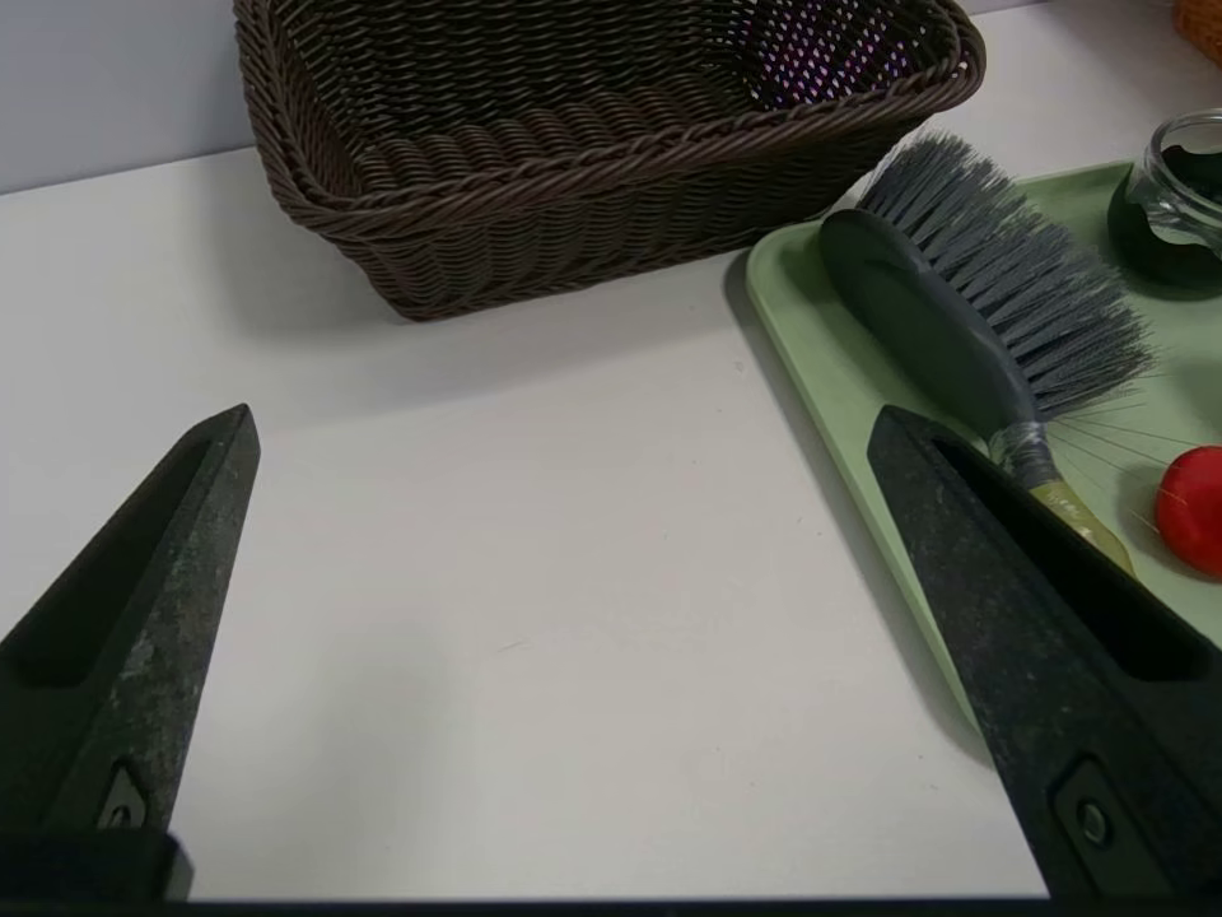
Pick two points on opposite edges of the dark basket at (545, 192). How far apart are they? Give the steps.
Physical size ≈ 26.6 cm
Opposite edges: (262, 159), (878, 159)
Size in the image = 878 − 262 = 616 px
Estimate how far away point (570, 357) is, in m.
0.386
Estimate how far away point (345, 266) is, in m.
0.431
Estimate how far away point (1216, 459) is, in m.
0.302
